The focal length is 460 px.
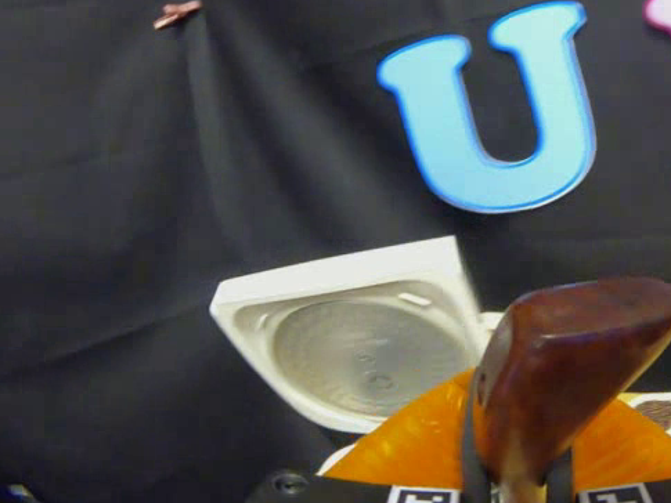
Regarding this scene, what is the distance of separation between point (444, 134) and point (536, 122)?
13.6 cm

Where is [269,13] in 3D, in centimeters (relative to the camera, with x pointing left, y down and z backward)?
(17.0, -49.2, -74.1)

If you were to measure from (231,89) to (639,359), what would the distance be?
0.910 meters

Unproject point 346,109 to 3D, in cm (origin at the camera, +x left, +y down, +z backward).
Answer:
(-0.9, -25.9, -69.8)

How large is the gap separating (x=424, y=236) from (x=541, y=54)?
36.8 centimetres

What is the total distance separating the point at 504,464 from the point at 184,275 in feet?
3.025

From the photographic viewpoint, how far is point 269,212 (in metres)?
0.845

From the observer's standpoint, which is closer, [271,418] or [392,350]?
[392,350]

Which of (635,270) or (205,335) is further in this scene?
(205,335)

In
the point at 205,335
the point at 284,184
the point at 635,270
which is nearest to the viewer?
the point at 635,270

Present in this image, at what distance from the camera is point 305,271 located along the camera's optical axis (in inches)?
15.17

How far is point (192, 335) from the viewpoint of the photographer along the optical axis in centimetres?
98.8

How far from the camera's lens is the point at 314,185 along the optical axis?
2.443 ft

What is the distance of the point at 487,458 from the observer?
0.298 feet

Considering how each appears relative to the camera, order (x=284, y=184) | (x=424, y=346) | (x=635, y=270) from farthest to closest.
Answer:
(x=284, y=184) > (x=635, y=270) > (x=424, y=346)

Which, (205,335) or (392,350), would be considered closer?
(392,350)

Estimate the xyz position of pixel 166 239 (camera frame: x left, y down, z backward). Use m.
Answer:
(0.371, -0.010, -0.910)

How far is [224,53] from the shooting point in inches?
32.44

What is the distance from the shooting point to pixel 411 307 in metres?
0.359

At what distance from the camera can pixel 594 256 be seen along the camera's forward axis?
54.7 cm

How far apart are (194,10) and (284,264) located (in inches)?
25.58

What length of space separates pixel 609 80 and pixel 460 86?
0.690 ft

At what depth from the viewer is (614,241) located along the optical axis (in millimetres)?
515
